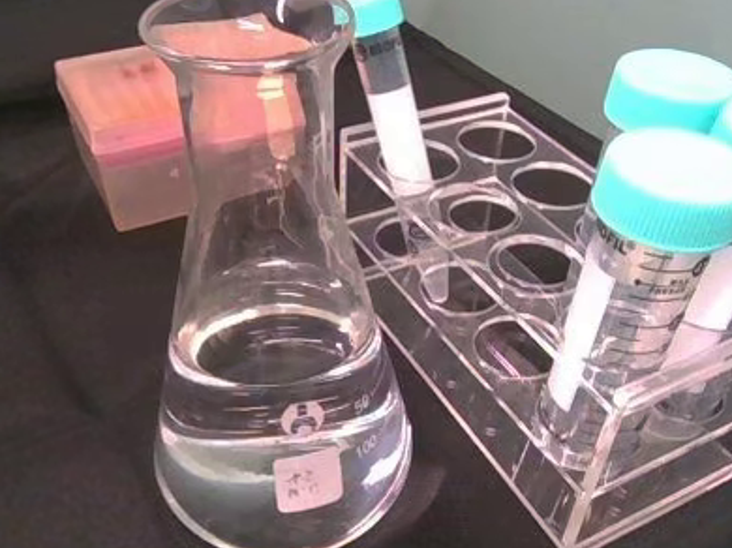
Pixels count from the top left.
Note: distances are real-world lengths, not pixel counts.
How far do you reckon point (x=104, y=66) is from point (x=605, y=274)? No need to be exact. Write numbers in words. Twenty-nine centimetres
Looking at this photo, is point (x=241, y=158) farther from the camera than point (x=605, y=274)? No
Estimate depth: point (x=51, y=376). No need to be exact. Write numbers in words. Twenty-eight centimetres
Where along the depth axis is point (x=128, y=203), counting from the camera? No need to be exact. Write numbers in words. Thirty-five centimetres
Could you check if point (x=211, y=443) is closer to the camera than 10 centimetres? No
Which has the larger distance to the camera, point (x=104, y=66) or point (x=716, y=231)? Point (x=104, y=66)
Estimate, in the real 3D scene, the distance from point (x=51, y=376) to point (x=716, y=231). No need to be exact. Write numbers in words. Twenty-three centimetres
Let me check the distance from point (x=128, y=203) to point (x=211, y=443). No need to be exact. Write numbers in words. Eighteen centimetres
